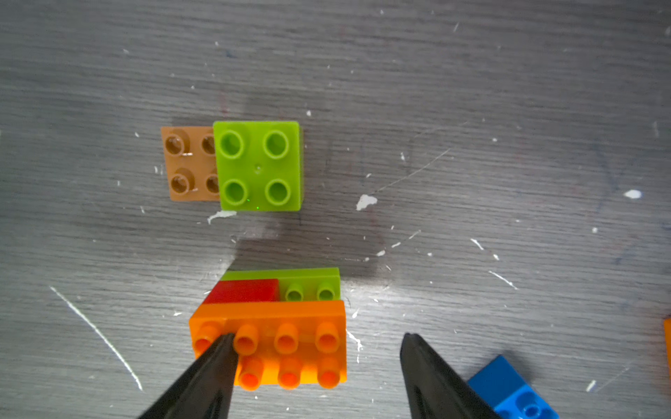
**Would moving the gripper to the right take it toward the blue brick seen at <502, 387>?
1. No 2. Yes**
2

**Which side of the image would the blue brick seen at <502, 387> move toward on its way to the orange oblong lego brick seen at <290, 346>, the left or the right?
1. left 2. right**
1

